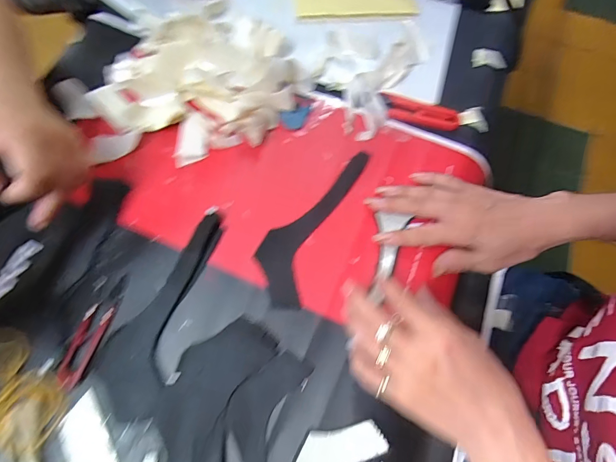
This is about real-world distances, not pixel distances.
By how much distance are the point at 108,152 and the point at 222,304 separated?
21.3 centimetres

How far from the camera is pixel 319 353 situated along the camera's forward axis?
31.8 cm

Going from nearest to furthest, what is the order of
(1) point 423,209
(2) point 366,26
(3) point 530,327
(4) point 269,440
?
(4) point 269,440 < (1) point 423,209 < (3) point 530,327 < (2) point 366,26

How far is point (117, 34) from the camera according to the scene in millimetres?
449

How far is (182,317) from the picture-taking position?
0.322m

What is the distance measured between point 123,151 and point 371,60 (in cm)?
31.3

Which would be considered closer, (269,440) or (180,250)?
(269,440)

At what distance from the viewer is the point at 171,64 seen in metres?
0.394

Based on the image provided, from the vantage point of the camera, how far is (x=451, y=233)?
1.075 ft

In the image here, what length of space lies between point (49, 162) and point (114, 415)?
0.216m

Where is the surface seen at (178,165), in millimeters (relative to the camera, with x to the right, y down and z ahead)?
(-139, -70, 380)

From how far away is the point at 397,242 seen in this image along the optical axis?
340 millimetres

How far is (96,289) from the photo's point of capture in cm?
33.5

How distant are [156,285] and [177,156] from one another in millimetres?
139

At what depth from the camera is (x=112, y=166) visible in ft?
1.252

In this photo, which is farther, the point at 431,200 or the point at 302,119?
the point at 302,119

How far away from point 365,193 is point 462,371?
0.630 feet

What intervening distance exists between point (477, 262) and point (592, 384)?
0.389ft

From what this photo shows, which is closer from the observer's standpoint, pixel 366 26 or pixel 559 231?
pixel 559 231

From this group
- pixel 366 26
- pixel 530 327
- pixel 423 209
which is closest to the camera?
pixel 423 209

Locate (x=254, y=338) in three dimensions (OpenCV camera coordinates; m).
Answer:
(-0.048, 0.097, 0.320)

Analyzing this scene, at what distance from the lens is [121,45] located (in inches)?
17.63

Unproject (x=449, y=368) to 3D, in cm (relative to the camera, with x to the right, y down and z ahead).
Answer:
(9.6, 9.3, 23.9)
